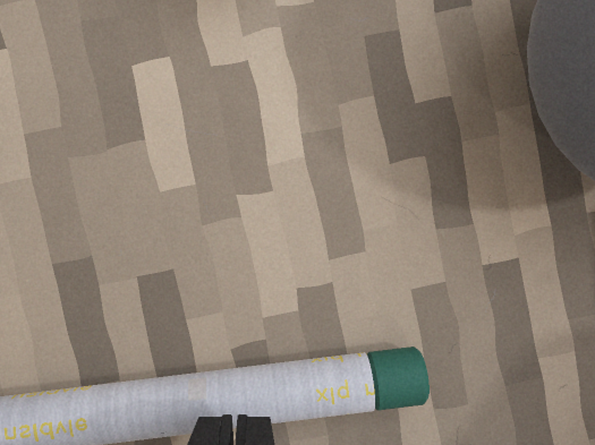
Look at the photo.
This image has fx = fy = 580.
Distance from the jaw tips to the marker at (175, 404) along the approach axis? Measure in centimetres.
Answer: 1.0 centimetres
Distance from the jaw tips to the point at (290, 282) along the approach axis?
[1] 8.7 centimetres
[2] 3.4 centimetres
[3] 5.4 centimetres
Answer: [2] 3.4 centimetres
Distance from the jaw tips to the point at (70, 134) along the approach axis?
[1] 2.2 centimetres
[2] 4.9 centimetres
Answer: [2] 4.9 centimetres
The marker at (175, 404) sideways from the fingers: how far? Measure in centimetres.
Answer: 1.4 centimetres left
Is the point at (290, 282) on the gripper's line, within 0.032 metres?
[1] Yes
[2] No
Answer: [1] Yes
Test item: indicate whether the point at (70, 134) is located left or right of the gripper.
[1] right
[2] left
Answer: [2] left
